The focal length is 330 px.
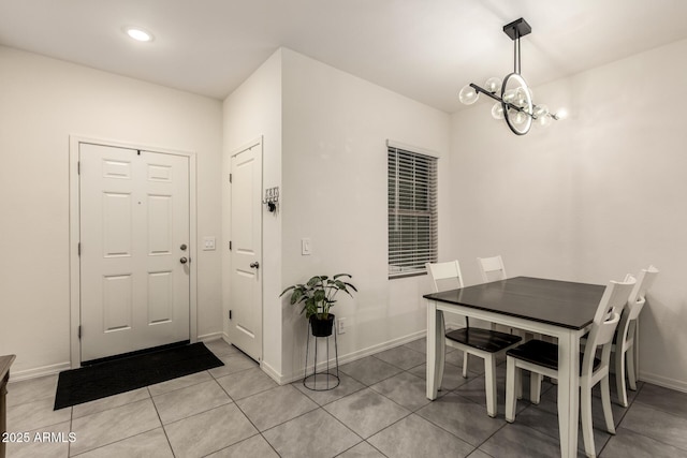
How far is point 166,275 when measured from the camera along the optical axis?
346 cm

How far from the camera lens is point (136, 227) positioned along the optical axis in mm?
3283

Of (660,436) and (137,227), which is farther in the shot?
(137,227)

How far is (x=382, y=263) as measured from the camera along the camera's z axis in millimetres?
3453

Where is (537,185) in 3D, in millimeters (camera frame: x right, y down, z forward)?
(2002, -455, 3449)

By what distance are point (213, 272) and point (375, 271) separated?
182 centimetres

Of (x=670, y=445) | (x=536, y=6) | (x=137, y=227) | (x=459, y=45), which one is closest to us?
(x=670, y=445)

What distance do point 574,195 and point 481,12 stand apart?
6.33 ft

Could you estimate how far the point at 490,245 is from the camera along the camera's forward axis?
386 cm

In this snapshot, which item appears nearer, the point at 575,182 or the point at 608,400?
the point at 608,400

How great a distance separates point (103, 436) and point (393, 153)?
328 centimetres

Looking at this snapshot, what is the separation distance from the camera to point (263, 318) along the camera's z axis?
2.99 m

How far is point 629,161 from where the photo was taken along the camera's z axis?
2.87 m

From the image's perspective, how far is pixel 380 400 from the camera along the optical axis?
2.42m

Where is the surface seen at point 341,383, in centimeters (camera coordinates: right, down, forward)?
(-1, 125, 271)

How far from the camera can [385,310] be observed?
11.4ft

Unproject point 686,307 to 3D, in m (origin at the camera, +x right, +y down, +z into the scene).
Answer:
(2.67, 0.61, 2.60)

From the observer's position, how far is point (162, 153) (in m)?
3.42

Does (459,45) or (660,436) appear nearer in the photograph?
(660,436)

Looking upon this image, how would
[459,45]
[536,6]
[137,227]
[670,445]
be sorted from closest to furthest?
[670,445]
[536,6]
[459,45]
[137,227]

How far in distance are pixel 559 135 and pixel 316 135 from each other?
2.39m

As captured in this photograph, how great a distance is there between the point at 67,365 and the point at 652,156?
5.30 m

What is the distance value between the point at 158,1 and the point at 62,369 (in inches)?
121
